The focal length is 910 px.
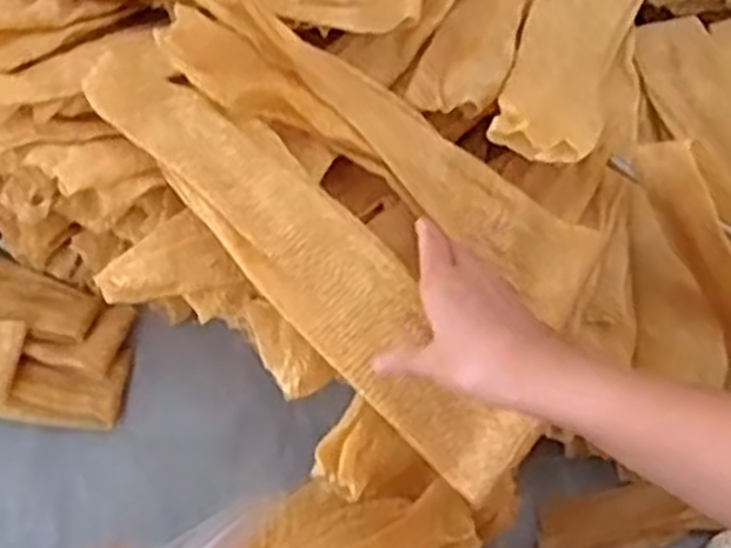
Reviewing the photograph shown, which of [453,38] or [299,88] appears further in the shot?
[453,38]

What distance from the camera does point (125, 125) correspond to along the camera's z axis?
63.1 centimetres

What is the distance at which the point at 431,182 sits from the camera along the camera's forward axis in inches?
25.55

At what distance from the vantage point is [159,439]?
798 millimetres

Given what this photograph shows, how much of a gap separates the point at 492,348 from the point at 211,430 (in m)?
0.372

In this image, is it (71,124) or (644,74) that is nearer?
(71,124)

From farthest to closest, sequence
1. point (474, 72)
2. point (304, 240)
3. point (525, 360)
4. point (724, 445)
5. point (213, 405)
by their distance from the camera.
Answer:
point (213, 405) > point (474, 72) > point (304, 240) > point (525, 360) > point (724, 445)

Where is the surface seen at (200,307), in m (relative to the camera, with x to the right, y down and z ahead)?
(-0.117, 0.024, 0.636)

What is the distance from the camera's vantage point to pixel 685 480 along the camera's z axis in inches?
16.68

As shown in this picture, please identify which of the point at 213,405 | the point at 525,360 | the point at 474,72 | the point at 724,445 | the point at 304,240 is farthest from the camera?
the point at 213,405

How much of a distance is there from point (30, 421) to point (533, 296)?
0.460 metres

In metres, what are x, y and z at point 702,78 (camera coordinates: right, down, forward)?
(0.300, -0.175, 0.824)

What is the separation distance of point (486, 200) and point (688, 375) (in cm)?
19.5

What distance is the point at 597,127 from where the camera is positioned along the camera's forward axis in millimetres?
685

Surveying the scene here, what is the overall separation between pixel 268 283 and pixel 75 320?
286 millimetres

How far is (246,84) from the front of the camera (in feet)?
2.090

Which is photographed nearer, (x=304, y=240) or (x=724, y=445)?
(x=724, y=445)

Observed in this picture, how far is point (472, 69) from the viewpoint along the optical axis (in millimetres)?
692

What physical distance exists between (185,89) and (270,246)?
0.134 meters

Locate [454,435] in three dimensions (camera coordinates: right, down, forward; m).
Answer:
(0.058, 0.106, 0.595)

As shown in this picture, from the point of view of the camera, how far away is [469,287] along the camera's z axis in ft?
1.738

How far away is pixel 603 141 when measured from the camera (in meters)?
0.704

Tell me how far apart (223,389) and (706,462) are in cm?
48.7
